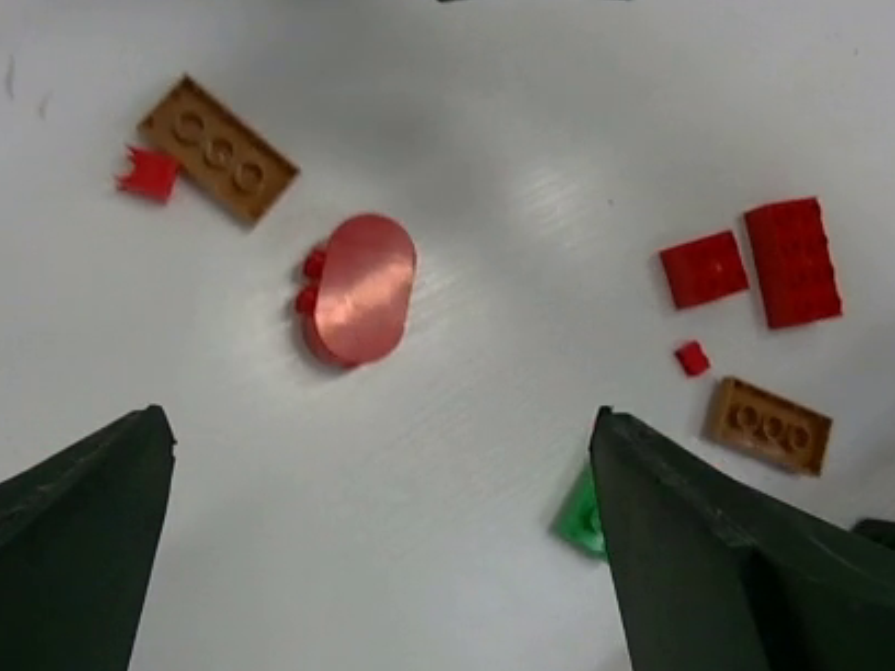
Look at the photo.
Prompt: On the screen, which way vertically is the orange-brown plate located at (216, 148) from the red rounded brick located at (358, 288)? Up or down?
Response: up

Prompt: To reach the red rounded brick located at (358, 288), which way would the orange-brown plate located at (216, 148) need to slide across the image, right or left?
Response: right

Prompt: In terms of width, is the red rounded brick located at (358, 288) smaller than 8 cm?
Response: Yes

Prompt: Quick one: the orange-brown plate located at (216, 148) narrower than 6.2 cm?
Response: Yes

